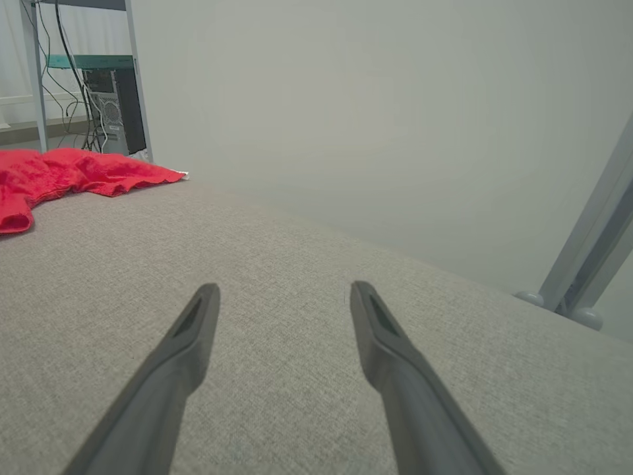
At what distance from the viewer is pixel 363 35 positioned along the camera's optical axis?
20.27 inches

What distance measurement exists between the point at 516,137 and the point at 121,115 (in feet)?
4.730

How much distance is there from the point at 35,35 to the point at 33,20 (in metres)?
0.049

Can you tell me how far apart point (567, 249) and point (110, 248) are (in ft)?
1.828

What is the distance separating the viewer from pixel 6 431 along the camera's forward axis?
0.369ft

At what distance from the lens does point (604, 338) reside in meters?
0.231

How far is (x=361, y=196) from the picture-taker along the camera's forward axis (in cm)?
60.7

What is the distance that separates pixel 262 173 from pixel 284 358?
1.916 ft

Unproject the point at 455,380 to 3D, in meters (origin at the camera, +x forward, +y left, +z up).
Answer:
(0.168, -0.071, -0.073)

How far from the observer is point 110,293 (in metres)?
0.194

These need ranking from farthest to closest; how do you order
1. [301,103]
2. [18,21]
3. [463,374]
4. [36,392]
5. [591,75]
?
[18,21] > [301,103] > [591,75] > [463,374] > [36,392]

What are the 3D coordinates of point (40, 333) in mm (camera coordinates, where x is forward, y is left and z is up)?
(159, 151, -52)

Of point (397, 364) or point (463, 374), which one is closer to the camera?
point (397, 364)

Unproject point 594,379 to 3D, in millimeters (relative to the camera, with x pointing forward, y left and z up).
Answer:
(186, -154, -79)

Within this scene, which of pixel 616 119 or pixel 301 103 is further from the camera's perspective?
pixel 301 103

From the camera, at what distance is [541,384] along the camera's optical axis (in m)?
0.175

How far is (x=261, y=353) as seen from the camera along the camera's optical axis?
0.165 metres

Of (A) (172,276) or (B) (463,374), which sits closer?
(B) (463,374)

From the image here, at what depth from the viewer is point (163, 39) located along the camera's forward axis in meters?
0.718

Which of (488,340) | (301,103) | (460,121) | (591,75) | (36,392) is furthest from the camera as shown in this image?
(301,103)

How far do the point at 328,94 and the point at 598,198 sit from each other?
1.335ft

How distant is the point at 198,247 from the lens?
262 millimetres

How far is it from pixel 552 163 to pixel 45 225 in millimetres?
581
